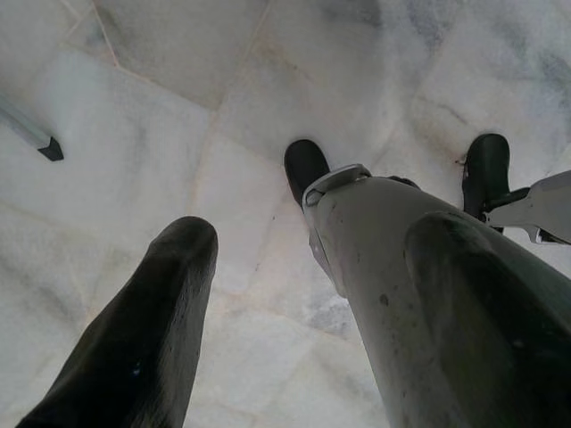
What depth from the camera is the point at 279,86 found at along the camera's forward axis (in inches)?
21.33

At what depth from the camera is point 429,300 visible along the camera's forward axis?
0.289 feet

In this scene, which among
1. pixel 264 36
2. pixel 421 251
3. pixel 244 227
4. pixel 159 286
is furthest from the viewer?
pixel 244 227

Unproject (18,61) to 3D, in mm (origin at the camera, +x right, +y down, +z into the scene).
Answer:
(-400, -234, 520)

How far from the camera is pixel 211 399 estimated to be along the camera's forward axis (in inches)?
26.74

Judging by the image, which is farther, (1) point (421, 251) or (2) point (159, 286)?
(1) point (421, 251)

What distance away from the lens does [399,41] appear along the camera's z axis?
0.532 meters

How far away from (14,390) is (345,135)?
0.758 metres

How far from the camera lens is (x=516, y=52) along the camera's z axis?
0.540 meters

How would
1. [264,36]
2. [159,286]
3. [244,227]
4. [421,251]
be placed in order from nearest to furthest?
[159,286] < [421,251] < [264,36] < [244,227]

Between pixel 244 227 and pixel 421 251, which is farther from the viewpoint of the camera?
pixel 244 227

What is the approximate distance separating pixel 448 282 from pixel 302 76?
1.691ft

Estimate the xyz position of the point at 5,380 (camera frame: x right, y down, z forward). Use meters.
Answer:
(-0.524, 0.298, 0.656)

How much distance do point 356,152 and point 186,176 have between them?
0.903 feet

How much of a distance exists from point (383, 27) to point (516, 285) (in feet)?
1.824

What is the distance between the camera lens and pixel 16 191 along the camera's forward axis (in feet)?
1.869

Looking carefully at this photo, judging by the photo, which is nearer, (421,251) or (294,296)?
(421,251)

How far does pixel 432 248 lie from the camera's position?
8.8 centimetres

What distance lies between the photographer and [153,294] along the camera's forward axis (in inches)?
2.52

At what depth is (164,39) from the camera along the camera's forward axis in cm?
52.1

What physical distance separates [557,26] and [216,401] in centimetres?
85.0

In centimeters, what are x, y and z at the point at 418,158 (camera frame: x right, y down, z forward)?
(20.9, -9.7, 57.4)

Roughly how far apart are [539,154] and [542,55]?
15.1 cm
